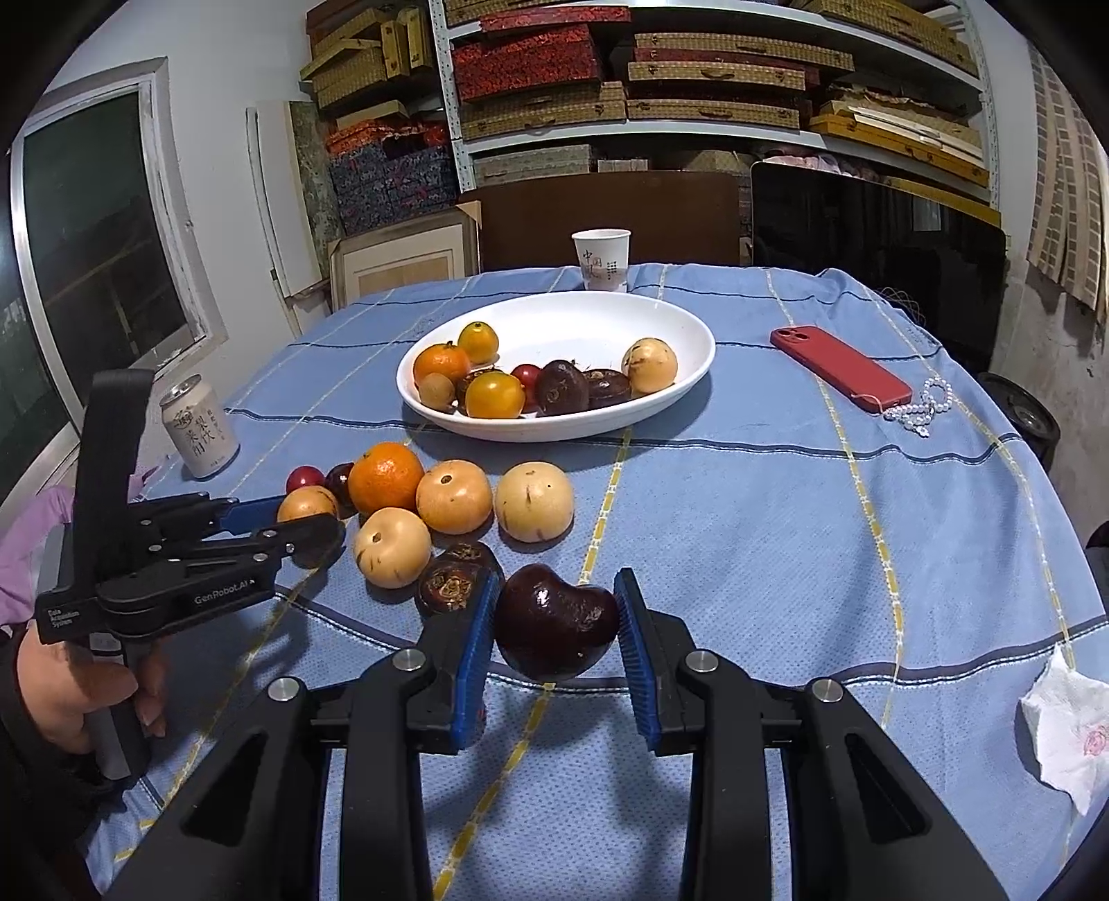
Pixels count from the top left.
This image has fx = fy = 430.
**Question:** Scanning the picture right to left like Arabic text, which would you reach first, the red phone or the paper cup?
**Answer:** the red phone

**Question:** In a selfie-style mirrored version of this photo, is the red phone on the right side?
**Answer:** no

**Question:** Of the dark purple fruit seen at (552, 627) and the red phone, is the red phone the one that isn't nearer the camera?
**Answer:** yes

